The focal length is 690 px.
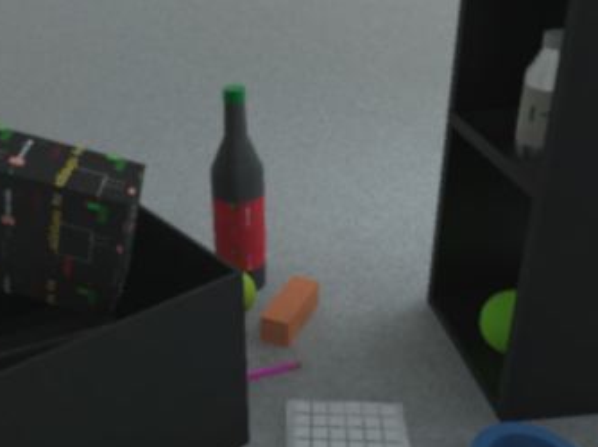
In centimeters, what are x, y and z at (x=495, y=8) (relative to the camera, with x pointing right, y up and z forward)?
(22.1, 24.5, 81.0)

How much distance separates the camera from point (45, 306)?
0.971 metres

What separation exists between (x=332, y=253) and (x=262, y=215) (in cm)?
19.1

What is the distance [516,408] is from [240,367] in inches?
12.40

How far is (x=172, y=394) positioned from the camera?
25.44 inches

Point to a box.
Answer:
(17, 211)

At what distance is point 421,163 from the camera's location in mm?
1456

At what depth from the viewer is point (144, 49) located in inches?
93.63

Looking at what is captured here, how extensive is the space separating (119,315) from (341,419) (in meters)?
0.350

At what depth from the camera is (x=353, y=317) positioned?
967mm

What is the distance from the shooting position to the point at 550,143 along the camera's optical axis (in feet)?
2.112

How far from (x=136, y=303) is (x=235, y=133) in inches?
10.22

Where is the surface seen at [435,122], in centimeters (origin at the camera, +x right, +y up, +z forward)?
(32.2, 24.1, 168.0)

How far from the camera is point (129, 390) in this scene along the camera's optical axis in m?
0.608

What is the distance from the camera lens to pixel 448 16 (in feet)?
9.095

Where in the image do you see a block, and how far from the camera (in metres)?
(289, 312), 0.909 metres
